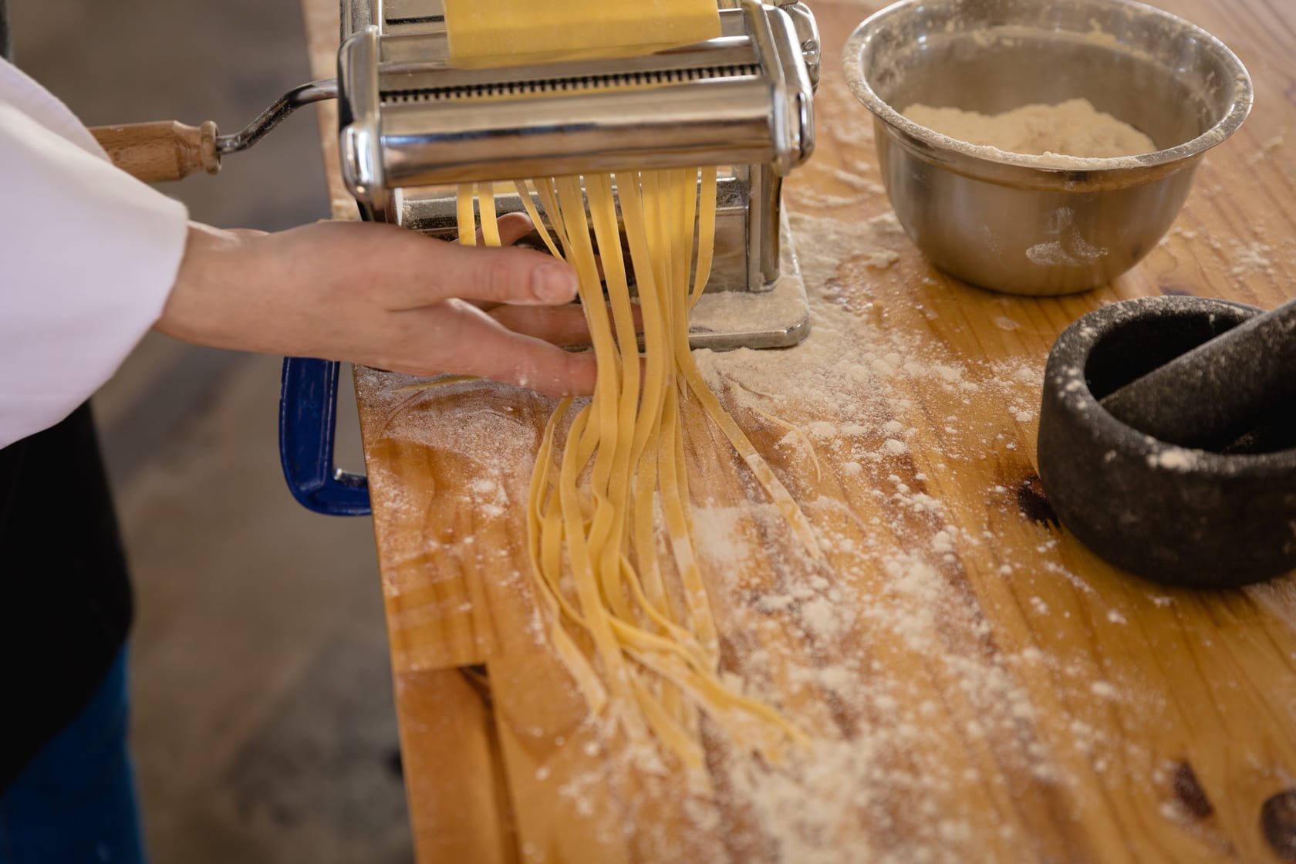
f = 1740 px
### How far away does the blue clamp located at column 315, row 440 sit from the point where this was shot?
79.3 cm.

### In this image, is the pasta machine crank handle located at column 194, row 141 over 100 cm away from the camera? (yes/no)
No.

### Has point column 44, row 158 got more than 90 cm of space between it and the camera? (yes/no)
No.

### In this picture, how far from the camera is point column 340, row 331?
74.3 cm.

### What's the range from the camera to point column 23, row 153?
68.5 cm.

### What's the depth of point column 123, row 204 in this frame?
70.4 cm.

